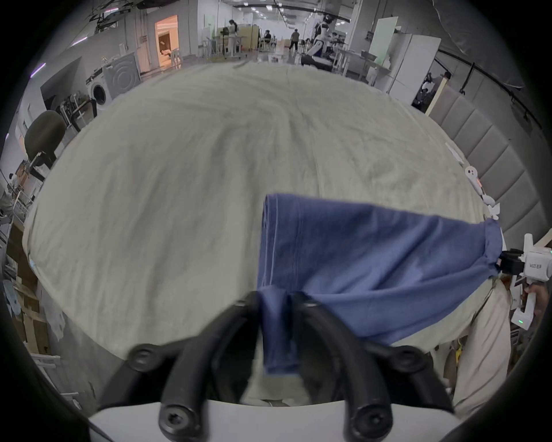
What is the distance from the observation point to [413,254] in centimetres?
15.4

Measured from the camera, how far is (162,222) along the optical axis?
0.139m

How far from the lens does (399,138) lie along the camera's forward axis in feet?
0.981

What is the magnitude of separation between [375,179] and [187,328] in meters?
0.279

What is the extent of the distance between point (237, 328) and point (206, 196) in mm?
130

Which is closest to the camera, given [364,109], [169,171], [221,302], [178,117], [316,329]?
[316,329]

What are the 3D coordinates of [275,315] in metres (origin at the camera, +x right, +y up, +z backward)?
(-0.001, -0.055, -0.087)

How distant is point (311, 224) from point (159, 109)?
1.375 feet

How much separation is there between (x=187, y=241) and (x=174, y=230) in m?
0.019

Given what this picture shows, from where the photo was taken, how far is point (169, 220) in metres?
0.140

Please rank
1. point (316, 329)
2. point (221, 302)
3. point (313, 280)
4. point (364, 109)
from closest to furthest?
point (316, 329) < point (221, 302) < point (313, 280) < point (364, 109)

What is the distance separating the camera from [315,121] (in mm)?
252

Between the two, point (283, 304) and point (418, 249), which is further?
point (418, 249)

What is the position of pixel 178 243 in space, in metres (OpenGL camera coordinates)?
(-0.089, -0.020, -0.132)

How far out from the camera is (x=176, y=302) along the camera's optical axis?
10.9 centimetres

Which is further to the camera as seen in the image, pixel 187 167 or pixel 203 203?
pixel 187 167

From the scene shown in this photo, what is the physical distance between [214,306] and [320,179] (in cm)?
17.2

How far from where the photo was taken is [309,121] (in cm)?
24.8

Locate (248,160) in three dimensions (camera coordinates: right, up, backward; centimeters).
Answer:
(-3.3, 7.5, -18.8)

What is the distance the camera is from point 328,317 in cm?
6.8

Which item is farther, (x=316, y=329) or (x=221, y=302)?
(x=221, y=302)

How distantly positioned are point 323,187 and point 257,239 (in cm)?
9.8

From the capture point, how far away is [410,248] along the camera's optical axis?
152 millimetres
